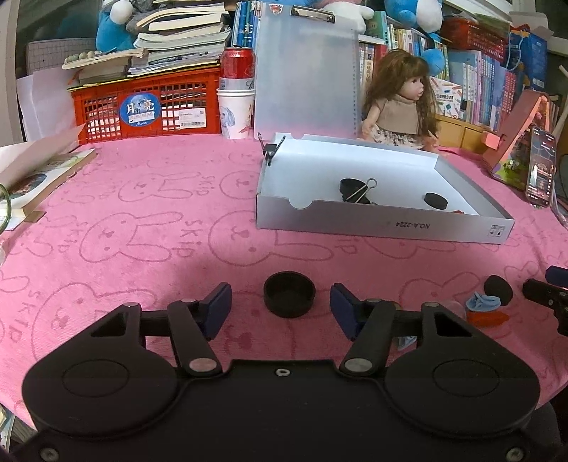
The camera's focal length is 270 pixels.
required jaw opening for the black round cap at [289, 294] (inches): 1.3
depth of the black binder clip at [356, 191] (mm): 290
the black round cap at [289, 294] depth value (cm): 17.0
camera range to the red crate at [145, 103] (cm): 48.1
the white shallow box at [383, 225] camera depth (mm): 231
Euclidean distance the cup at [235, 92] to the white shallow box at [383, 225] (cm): 36.3
